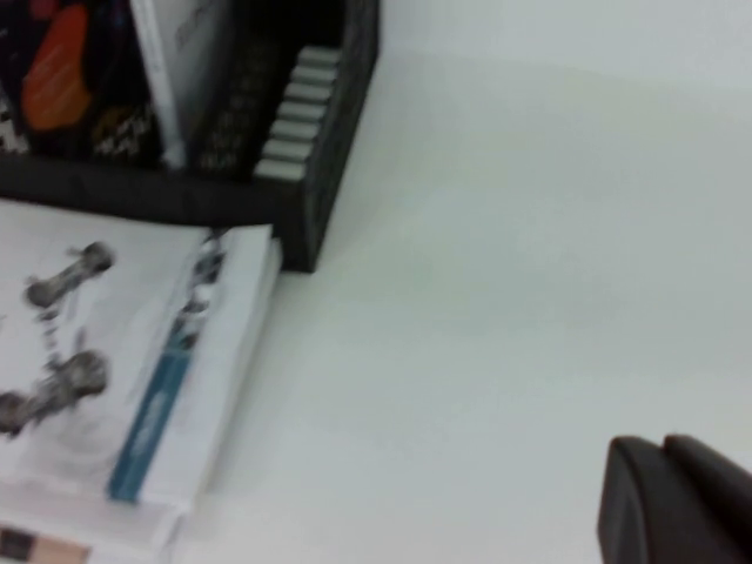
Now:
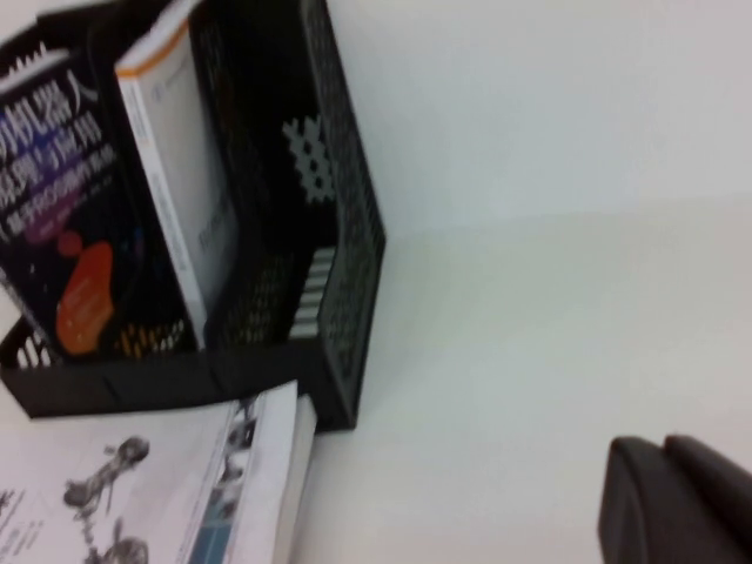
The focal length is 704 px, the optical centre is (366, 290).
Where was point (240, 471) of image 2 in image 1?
[204, 305]
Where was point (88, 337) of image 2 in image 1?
[55, 113]
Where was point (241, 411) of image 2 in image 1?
[210, 241]
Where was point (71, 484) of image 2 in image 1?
[34, 281]
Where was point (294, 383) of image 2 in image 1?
[268, 227]
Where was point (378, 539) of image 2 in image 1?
[325, 387]
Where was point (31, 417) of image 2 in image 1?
out of view
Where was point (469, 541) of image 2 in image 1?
[406, 404]
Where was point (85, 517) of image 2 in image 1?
[48, 319]
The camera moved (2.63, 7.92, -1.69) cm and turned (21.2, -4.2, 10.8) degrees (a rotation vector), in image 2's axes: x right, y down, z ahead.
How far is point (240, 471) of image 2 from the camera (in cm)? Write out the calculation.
In image 1: (204, 305)
Lens distortion: small
Corrected for the turn = (204, 305) rotated by (-21.2, 4.2, -10.8) degrees = (278, 605)
Shift in y = 605 − 471 = 134 px
Pixels from centre = 605 − 290 = 315 px
Depth = (focal length × move down − pixels from centre × move ahead) ÷ shift = (704 × 7.92 − 315 × (-1.69)) ÷ 134 = (5575.68 − (-532.35)) ÷ 134 = 6108.03 ÷ 134 = 45.6 cm
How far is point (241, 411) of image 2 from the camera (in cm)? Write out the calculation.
In image 1: (210, 241)
Lens distortion: small
Corrected for the turn = (210, 241) rotated by (-21.2, 4.2, -10.8) degrees = (276, 533)
Shift in y = 533 − 411 = 122 px
Pixels from centre = 533 − 290 = 243 px
Depth = (focal length × move down − pixels from centre × move ahead) ÷ shift = (704 × 7.92 − 243 × (-1.69)) ÷ 122 = (5575.68 − (-410.67)) ÷ 122 = 5986.35 ÷ 122 = 49.1 cm
